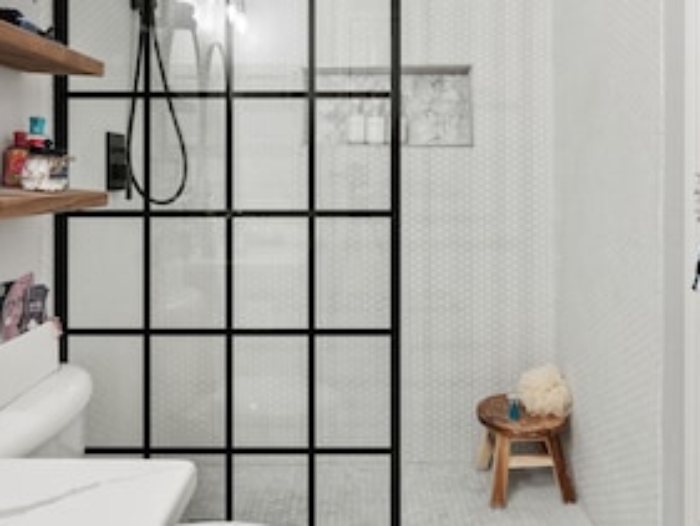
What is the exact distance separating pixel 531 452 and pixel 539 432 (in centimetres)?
29

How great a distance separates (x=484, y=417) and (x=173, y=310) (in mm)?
1166

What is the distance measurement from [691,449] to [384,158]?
101cm

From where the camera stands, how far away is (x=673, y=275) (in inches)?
67.7

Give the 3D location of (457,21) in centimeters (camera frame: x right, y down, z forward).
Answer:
(40, -92, 262)

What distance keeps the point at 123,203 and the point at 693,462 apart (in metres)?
1.51

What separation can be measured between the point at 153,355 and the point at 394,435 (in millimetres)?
692

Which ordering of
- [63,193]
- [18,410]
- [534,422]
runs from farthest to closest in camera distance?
[534,422], [63,193], [18,410]

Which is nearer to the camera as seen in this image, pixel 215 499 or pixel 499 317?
pixel 215 499

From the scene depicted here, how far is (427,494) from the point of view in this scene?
2.54m

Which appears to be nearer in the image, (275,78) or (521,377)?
(275,78)

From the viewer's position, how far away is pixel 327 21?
1.90 metres

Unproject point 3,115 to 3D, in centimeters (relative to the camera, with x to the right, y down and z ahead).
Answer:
(-76, -33, 155)

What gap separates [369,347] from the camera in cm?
204

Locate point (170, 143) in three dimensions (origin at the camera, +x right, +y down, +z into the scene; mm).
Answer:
(-486, -330, 1921)

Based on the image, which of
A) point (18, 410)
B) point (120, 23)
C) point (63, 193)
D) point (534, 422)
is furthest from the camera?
point (534, 422)

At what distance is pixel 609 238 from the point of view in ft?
7.09

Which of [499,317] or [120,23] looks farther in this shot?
[499,317]

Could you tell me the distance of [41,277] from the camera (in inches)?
72.5

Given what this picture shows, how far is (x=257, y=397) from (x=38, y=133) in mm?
923

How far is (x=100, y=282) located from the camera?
1.98m

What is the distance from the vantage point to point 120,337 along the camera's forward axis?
2006 millimetres

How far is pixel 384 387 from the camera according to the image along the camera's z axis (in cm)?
205
